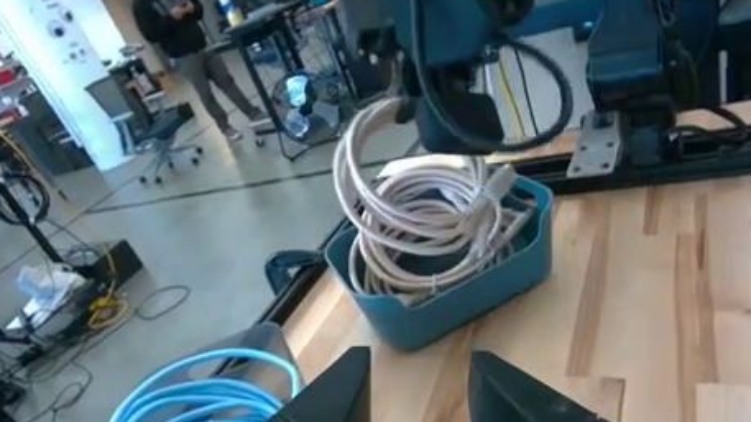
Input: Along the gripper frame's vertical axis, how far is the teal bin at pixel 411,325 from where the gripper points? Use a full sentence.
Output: For the arm to point straight at the teal bin at pixel 411,325, its up/down shift in gripper coordinates is 141 mm down.
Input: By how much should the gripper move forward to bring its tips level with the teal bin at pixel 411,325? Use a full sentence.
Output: Depth-wise, along the approach, the teal bin at pixel 411,325 lies in front of the fingers by 325 mm.
